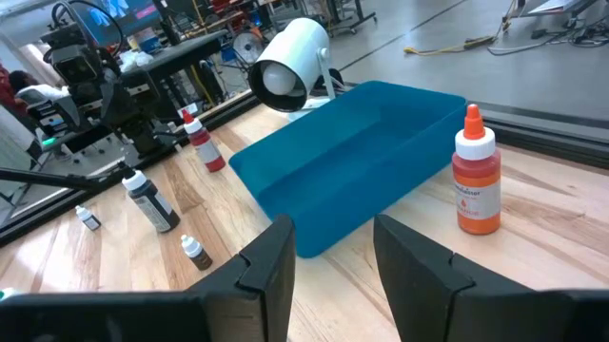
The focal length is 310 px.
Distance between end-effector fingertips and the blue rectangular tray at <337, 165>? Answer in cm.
33.7 cm.
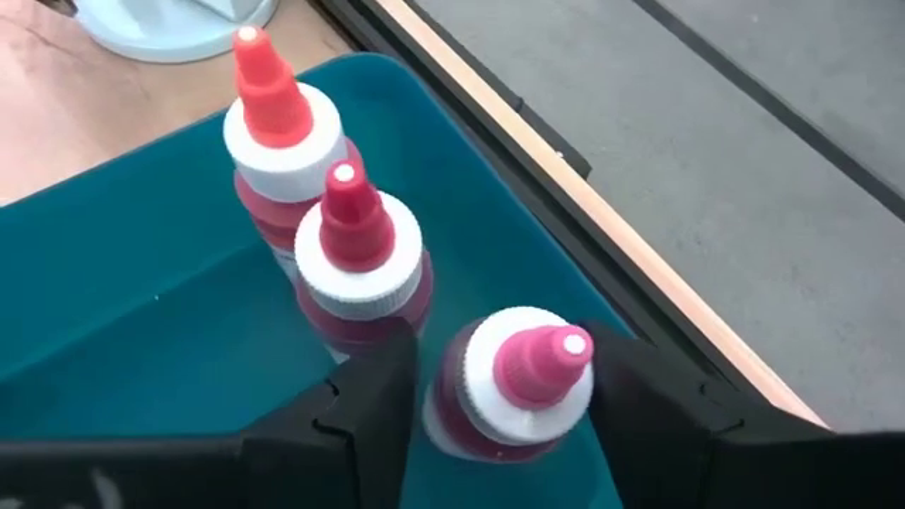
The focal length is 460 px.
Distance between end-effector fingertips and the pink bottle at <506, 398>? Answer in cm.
2.4 cm.
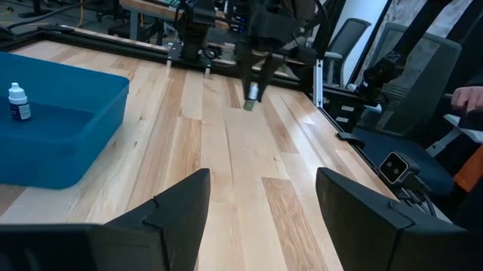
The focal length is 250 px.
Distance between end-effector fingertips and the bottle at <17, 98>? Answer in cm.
36.7 cm.
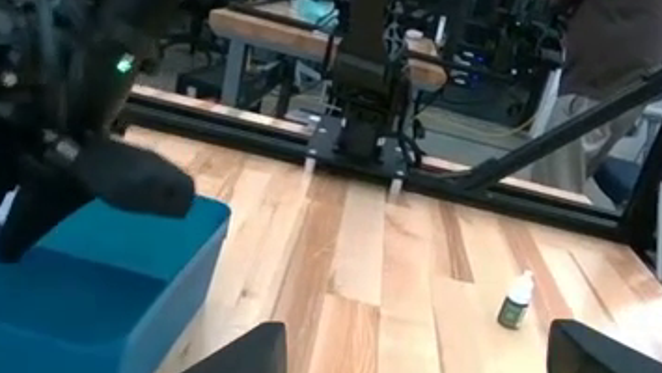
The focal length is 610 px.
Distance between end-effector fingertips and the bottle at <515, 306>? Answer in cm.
39.6 cm.
